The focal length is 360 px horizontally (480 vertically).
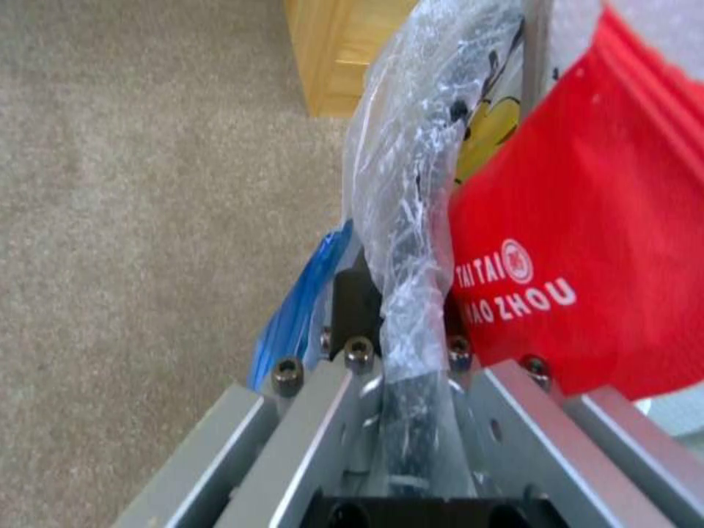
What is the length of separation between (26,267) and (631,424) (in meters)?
0.545

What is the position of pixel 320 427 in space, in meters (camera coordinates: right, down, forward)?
(-0.006, 0.026, 0.075)

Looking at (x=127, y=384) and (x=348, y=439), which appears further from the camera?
(x=127, y=384)

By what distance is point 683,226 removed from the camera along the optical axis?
0.064m

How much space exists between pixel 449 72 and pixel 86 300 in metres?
0.466

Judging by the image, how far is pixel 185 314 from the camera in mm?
454

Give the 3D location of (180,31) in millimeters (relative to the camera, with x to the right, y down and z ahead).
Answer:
(-285, -292, 596)

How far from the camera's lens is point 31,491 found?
350 mm

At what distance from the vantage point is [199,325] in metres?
0.456

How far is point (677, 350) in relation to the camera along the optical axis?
2.82 inches

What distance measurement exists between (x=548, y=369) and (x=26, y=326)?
50.5 centimetres

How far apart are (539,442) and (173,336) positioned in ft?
1.485

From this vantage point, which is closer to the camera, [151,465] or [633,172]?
[633,172]

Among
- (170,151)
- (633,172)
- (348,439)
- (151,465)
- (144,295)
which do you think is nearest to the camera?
(633,172)

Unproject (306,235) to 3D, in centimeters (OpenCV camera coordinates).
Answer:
(-7.0, -3.5, 55.6)

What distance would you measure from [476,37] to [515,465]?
8.9cm

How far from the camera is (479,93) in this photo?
0.110m

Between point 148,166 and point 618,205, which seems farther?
point 148,166

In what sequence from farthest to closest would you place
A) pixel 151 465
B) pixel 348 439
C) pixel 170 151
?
pixel 170 151 > pixel 151 465 > pixel 348 439

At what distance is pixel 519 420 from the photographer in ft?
0.244

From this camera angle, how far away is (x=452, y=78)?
11.0 centimetres

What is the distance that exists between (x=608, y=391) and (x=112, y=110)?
0.612 meters

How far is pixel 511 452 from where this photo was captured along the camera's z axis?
0.258 feet
